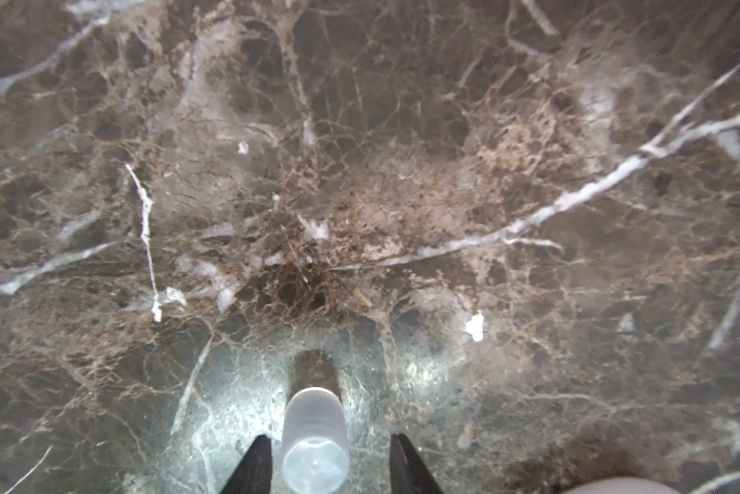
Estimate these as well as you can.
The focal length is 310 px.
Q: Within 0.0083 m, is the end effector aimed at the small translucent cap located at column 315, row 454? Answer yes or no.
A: no
